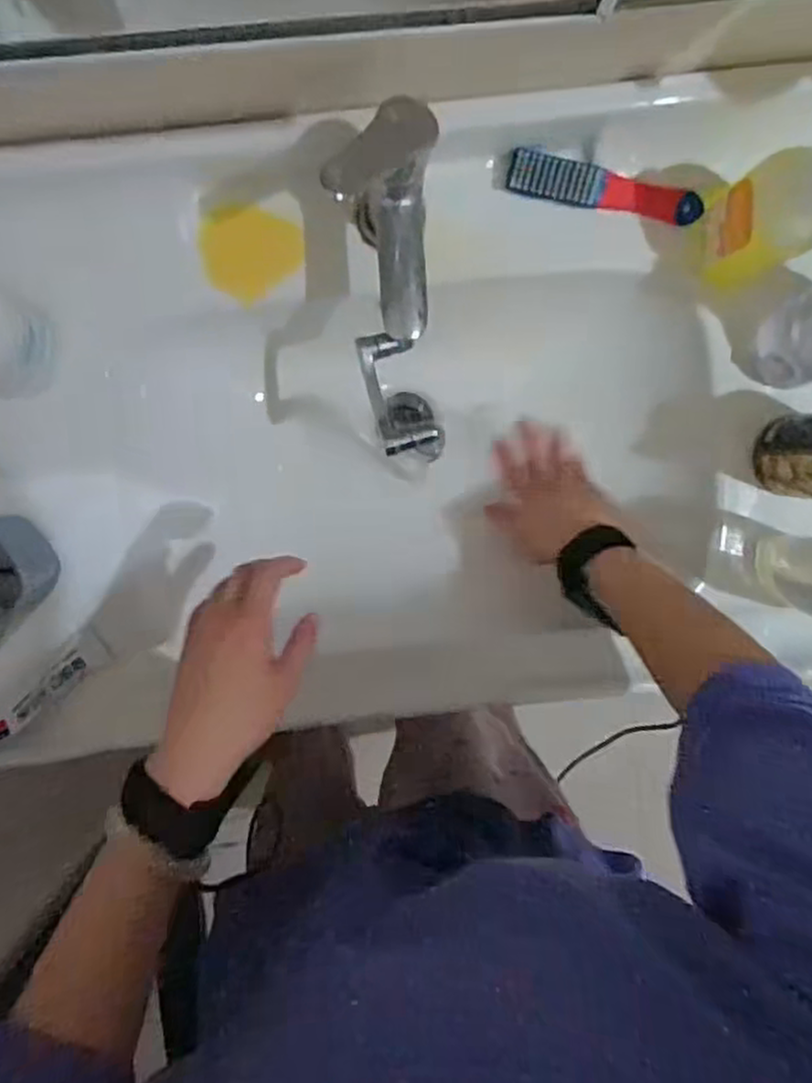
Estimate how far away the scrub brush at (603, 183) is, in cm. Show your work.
Opposite edges: (505, 167), (703, 215)
Physical size across the view ≈ 15.9 cm
Size in the image = sqrt((703 - 505)^2 + (215 - 167)^2) = 204 px
Focal length ≈ 730 px
Depth = focal length * physical size / size in the image = 730 * 15.9 / 204 = 56.9 cm
